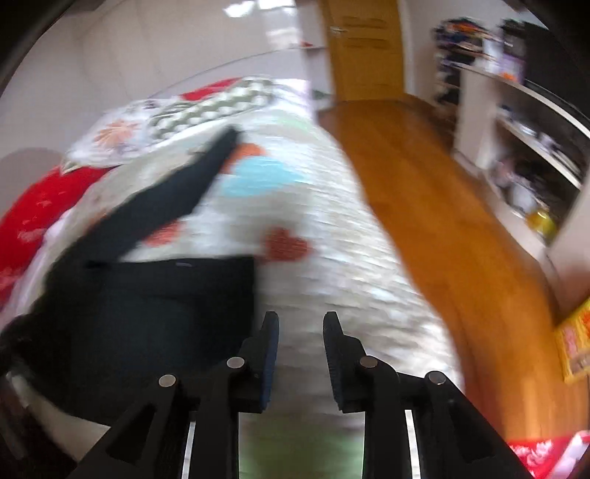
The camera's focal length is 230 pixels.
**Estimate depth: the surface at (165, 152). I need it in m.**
The depth is 0.462 m.

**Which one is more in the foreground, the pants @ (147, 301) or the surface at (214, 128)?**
I'd say the pants @ (147, 301).

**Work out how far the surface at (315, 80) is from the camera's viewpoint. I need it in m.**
Its depth is about 1.918 m.

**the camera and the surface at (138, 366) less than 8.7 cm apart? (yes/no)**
no

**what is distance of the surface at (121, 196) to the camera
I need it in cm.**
37.8 cm or so.

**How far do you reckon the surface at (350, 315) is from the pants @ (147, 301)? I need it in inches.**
~7.2 in

